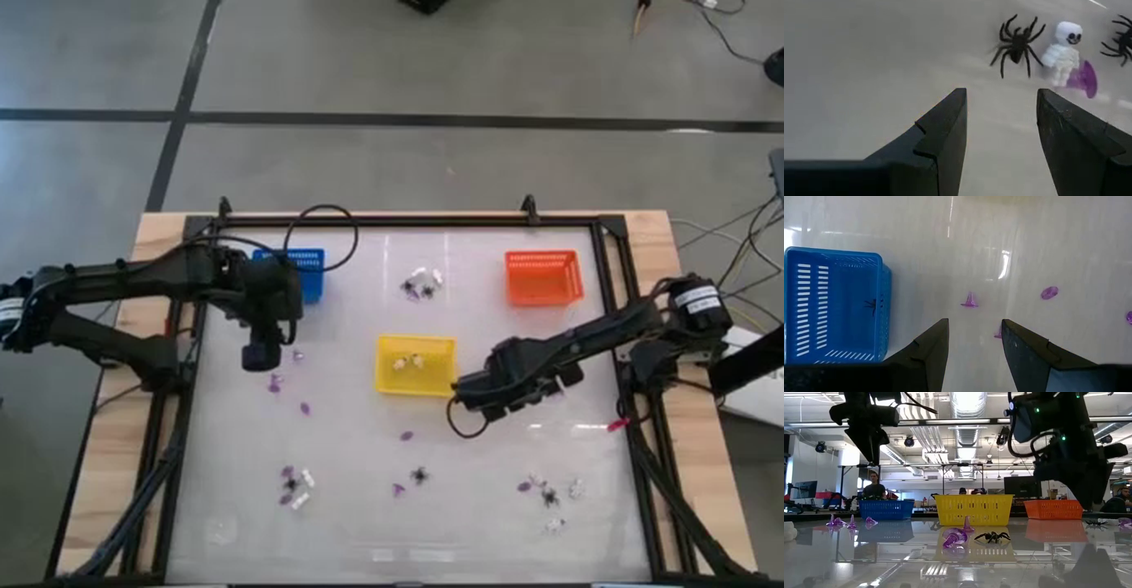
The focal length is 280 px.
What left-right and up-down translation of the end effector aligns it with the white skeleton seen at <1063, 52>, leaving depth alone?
I'd say 0.034 m right and 0.006 m up.

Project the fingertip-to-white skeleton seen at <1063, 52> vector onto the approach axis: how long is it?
The white skeleton seen at <1063, 52> is 0.046 m ahead.

